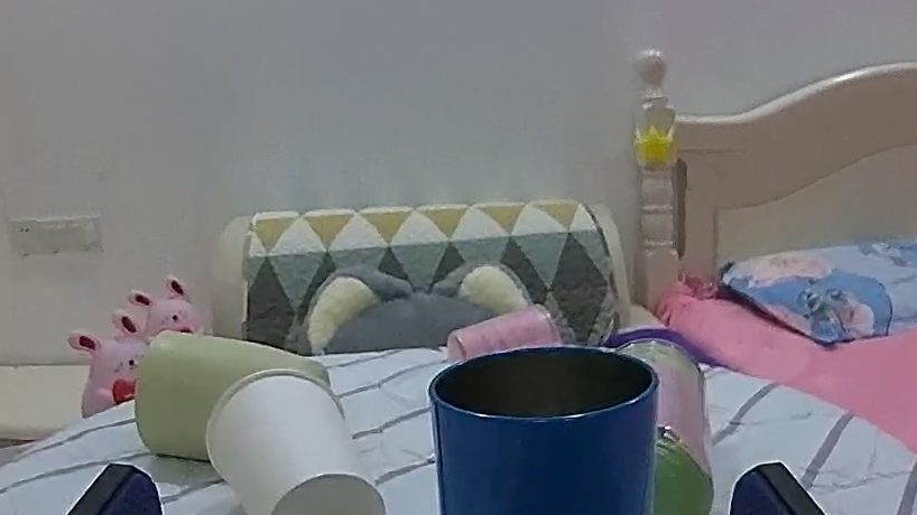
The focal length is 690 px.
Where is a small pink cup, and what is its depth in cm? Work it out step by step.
Position in the image: (521, 328)
Edge pixels: (448, 342), (555, 324)
Apparent span = √((555 - 448)² + (342 - 324)²) = 109 px
Actual span ≈ 7.5 cm
Distance from the camera = focal length · actual span / apparent span = 690 · 7.5 / 109 = 47.5 cm
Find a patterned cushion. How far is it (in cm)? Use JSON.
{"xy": [553, 243], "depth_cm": 122.9}
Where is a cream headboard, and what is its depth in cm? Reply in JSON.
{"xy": [882, 151], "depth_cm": 135.8}
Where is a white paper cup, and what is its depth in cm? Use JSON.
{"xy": [278, 440], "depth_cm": 28.4}
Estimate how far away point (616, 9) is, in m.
1.313
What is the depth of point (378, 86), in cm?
132.4
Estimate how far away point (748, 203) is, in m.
1.366
